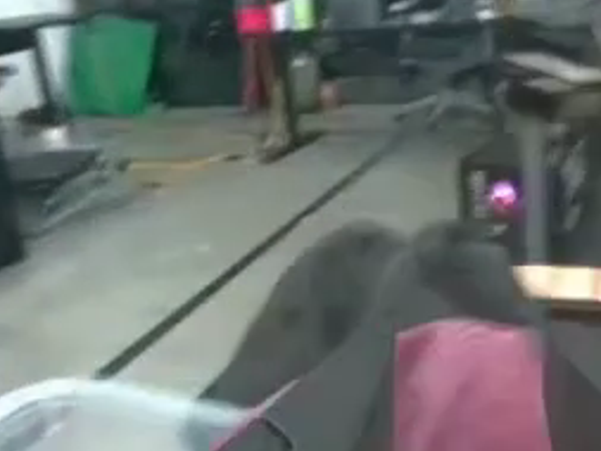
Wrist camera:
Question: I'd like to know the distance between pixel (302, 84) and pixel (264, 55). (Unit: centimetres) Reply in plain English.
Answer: 31 cm or so.

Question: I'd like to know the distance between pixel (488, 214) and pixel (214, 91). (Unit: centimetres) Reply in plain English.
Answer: 333 cm or so.

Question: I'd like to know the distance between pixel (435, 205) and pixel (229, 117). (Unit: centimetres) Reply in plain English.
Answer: 247 cm or so.

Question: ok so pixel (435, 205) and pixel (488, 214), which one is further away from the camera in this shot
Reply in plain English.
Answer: Pixel (435, 205) lies farther out.

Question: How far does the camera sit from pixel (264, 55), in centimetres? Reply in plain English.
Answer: 496 cm.

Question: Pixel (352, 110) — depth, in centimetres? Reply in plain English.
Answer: Roughly 517 cm.

